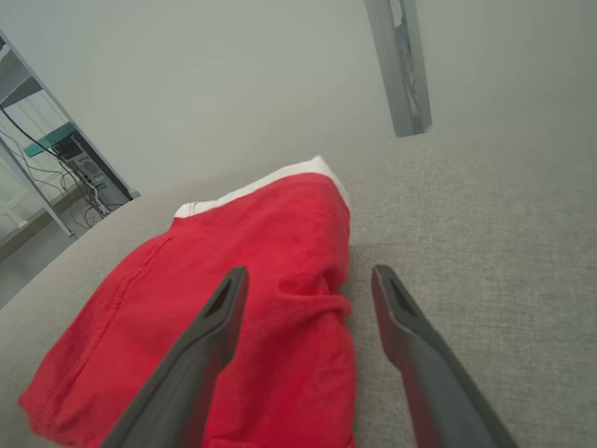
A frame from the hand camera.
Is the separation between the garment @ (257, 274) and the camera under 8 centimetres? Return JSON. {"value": false}
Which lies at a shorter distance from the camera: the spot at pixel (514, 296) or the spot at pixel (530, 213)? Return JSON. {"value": "spot at pixel (514, 296)"}
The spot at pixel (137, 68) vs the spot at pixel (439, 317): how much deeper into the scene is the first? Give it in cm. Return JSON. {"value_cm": 62.7}
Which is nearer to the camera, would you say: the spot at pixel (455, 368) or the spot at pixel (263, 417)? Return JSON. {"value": "spot at pixel (455, 368)"}
